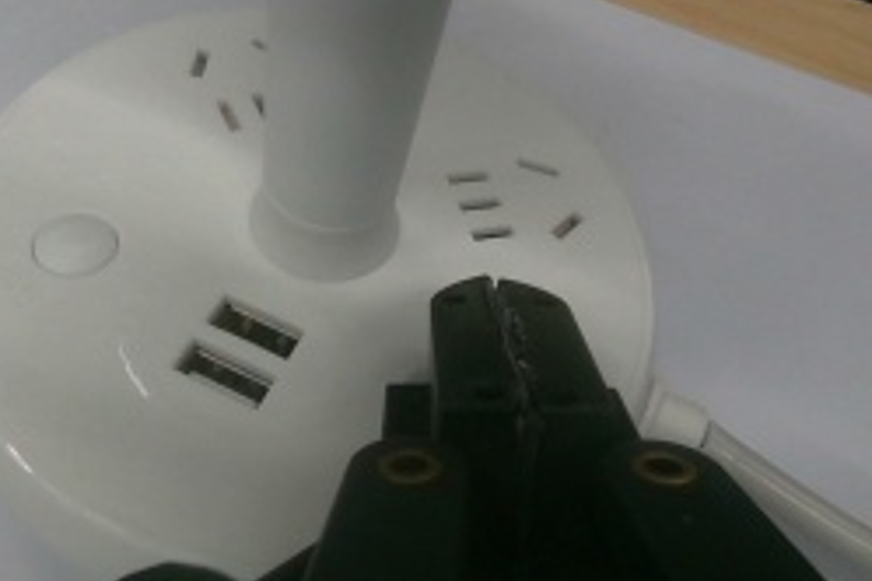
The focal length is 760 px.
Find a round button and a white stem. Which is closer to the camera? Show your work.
Round button: at (75, 239), depth: about 11.5 cm
White stem: at (351, 82), depth: about 9.1 cm
Comparison: 9.1 < 11.5
Closer to the camera: white stem
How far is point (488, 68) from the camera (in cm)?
15.6
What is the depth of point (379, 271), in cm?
12.2
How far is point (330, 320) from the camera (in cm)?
11.6
